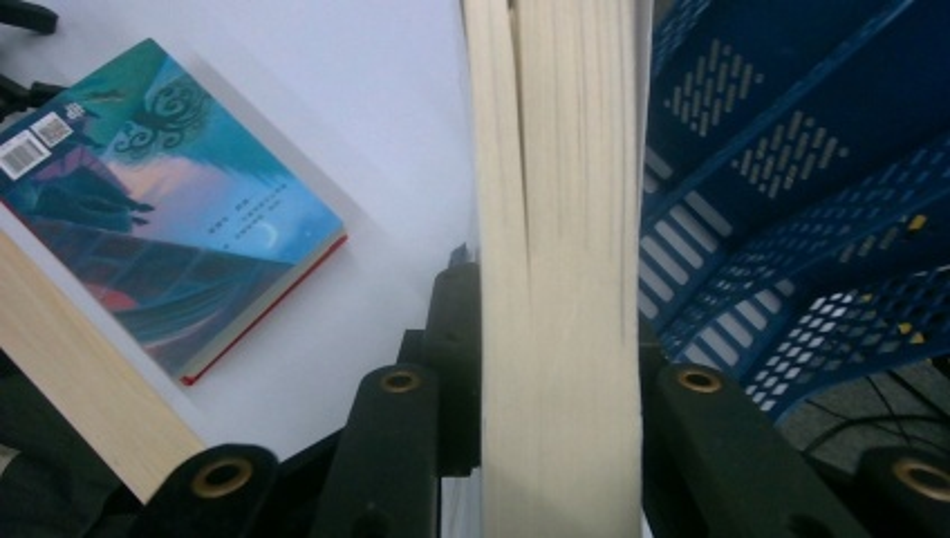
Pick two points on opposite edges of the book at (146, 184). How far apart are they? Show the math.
Real size: about 24.3 cm
Opposite edges: (61, 94), (266, 313)
Apparent size = sqrt((266 - 61)^2 + (313 - 94)^2) = 300 px
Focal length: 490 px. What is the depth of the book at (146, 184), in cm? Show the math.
Depth = focal length * real size / apparent size = 490 * 24.3 / 300 = 39.7 cm
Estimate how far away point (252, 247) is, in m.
0.378
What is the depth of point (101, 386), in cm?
39.8
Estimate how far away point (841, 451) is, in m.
1.097
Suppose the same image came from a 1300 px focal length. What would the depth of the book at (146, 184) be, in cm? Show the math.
Depth = focal length * real size / apparent size = 1300 * 24.3 / 300 = 105.3 cm
